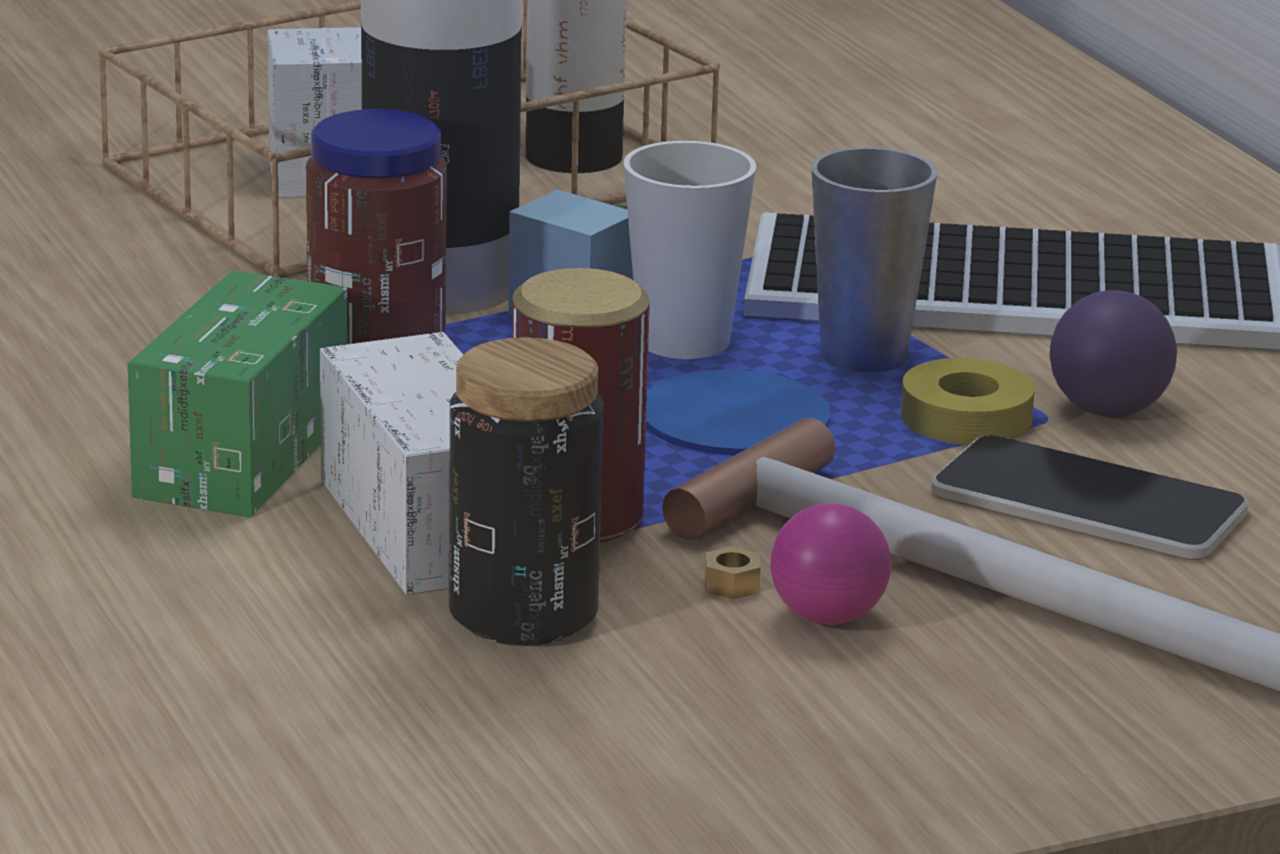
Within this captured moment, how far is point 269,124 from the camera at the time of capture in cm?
231.4

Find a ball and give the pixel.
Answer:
(1113, 353)

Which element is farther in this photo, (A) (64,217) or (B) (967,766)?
(A) (64,217)

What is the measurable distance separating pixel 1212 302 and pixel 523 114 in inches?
20.04

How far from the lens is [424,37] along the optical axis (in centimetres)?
205.2

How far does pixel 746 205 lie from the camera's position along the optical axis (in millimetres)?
2046

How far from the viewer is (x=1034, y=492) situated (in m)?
1.91

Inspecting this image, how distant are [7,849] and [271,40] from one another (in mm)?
799

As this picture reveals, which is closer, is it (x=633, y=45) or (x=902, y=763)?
(x=902, y=763)

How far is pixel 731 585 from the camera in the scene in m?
1.81

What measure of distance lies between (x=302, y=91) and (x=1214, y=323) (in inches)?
21.81

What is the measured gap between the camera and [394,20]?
2055 millimetres

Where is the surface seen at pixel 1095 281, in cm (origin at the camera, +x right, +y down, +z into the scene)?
(25.6, -8.2, 214.5)

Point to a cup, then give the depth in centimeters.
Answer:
[869, 252], 202.5 centimeters

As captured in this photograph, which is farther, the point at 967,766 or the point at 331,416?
the point at 331,416

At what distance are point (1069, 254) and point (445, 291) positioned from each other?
382mm

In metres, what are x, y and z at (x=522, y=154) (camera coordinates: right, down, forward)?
(-0.072, -0.168, 2.352)

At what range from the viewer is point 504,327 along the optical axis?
210.5cm

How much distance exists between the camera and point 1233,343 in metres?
2.10
